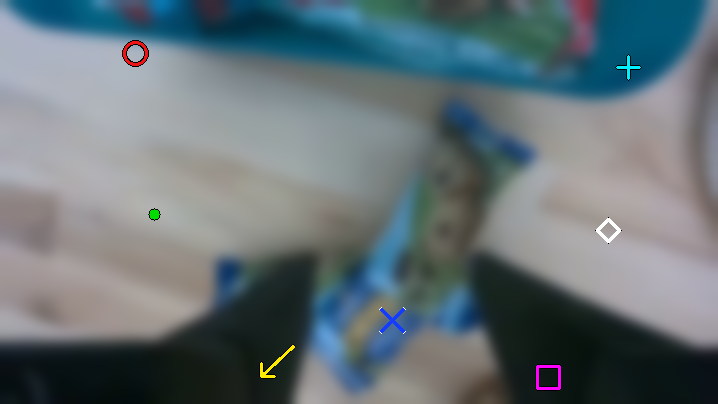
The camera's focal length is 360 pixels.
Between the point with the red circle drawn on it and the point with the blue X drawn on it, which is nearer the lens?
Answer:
Should be the point with the blue X drawn on it.
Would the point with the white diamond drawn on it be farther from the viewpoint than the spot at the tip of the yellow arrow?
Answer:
Yes
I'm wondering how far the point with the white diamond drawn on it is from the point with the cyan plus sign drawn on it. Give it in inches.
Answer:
It's about 3.4 inches.
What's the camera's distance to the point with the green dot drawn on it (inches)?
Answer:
7.5 inches from the camera.
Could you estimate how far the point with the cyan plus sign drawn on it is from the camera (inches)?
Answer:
3.9 inches from the camera.
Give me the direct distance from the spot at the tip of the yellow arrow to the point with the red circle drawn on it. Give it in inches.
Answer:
Around 6.8 inches.
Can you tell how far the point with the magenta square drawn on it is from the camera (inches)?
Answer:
That's 2.8 inches.
